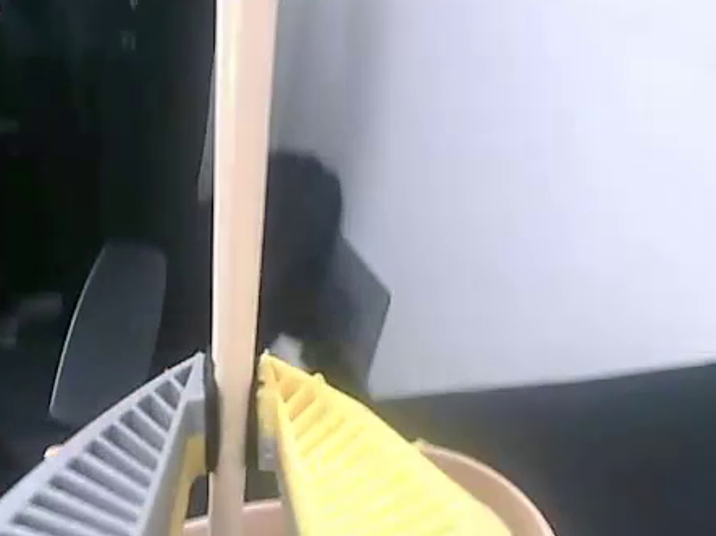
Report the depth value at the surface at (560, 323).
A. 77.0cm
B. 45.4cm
A
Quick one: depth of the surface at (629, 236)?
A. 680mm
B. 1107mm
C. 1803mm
A
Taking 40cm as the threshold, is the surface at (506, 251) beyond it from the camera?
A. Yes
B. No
A
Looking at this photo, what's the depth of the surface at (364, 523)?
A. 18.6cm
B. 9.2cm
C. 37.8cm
B
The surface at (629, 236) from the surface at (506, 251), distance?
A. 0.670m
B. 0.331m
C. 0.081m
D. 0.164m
D
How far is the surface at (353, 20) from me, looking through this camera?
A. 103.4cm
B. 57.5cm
A
